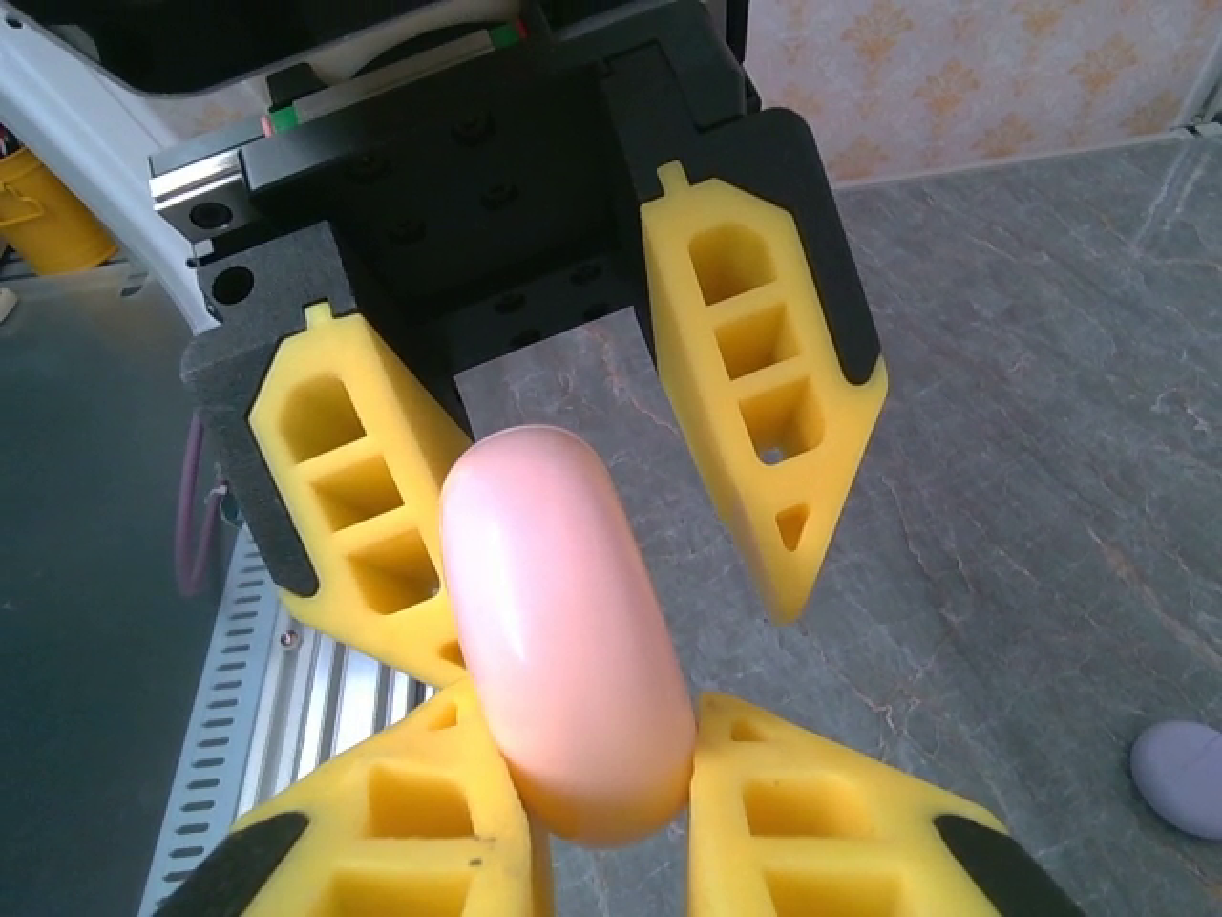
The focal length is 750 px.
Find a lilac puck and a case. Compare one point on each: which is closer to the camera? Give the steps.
Lilac puck: pixel (1184, 774), depth ≈ 33.2 cm
Case: pixel (564, 631), depth ≈ 7.3 cm
Depths: 7.3 < 33.2
Closer: case
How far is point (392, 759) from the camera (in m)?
0.07
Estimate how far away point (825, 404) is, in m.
0.10
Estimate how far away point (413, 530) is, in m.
0.10
